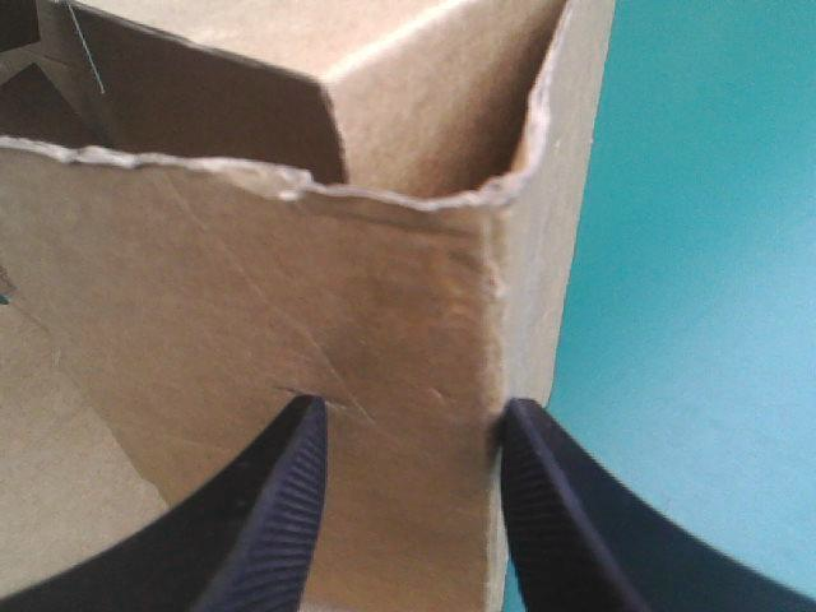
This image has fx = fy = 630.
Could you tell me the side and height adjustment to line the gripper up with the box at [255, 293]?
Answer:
28 mm left; 32 mm up.
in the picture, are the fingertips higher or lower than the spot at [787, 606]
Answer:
Higher.
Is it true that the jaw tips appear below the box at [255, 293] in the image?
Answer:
Yes.
